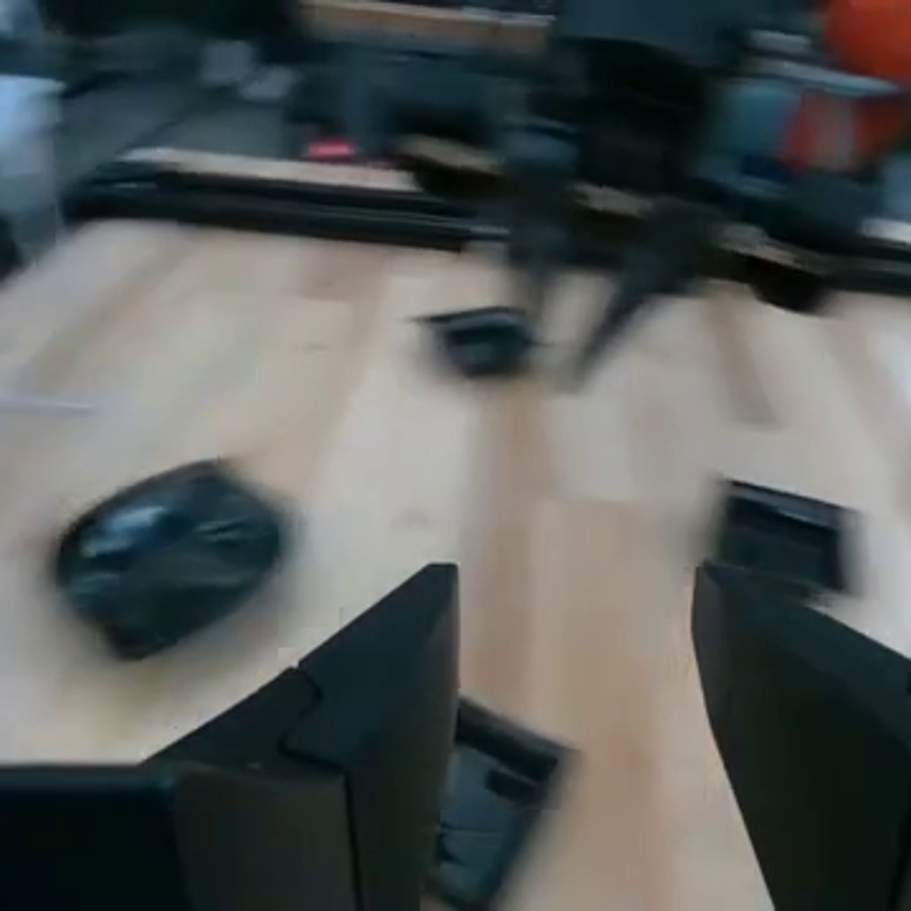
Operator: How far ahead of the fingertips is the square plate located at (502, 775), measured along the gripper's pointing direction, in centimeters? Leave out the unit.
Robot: 10.9
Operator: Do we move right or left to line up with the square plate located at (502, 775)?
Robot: left
